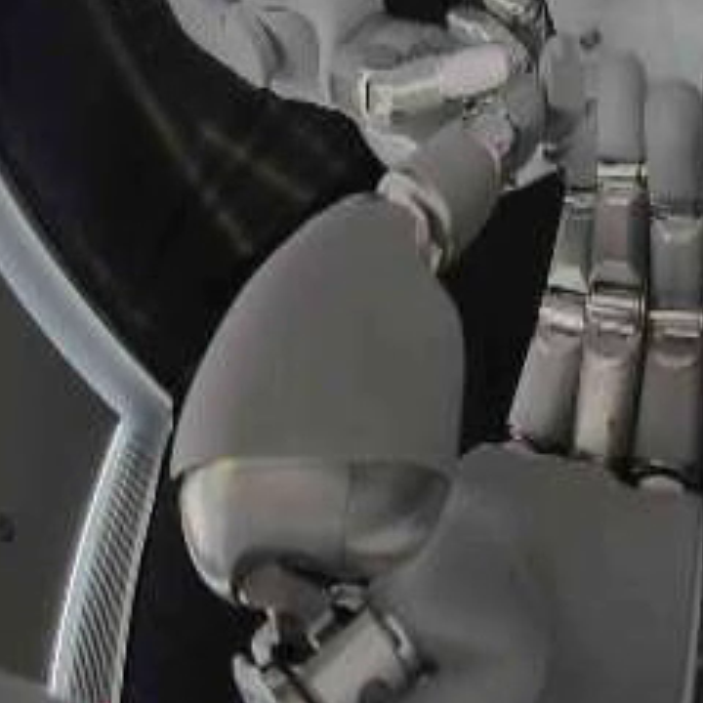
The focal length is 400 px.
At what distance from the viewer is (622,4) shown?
0.527 ft

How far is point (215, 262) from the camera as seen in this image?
1.50 metres

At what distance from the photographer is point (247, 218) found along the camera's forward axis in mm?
1451

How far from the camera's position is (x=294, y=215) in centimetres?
145.3

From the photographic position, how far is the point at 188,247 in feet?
4.82

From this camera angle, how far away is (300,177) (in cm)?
141.0

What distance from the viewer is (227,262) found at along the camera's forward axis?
1.51 metres

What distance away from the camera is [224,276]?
1531 mm

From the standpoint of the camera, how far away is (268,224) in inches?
57.82
